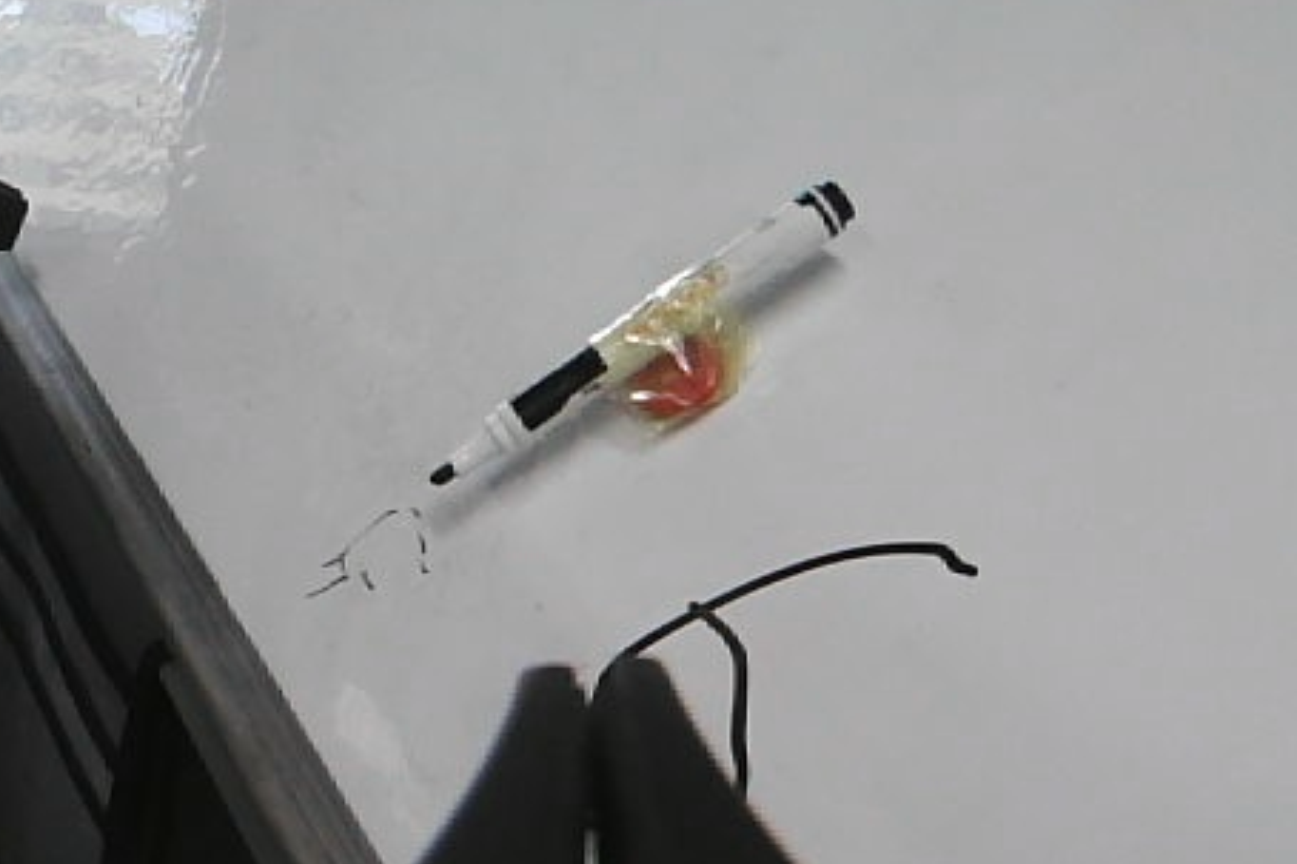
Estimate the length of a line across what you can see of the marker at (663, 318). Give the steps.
True span: about 14.6 cm
Edge pixels: (432, 475), (845, 195)
Span in pixels = sqrt((845 - 432)^2 + (475 - 195)^2) = 499 px
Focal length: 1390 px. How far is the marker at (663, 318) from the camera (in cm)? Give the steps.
Distance from the camera = focal length * true span / span in pixels = 1390 * 14.6 / 499 = 40.7 cm
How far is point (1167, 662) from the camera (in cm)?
30.3
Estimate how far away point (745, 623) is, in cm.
34.9
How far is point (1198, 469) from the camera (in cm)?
32.5
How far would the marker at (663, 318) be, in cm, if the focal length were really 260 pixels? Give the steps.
Distance from the camera = focal length * true span / span in pixels = 260 * 14.6 / 499 = 7.6 cm
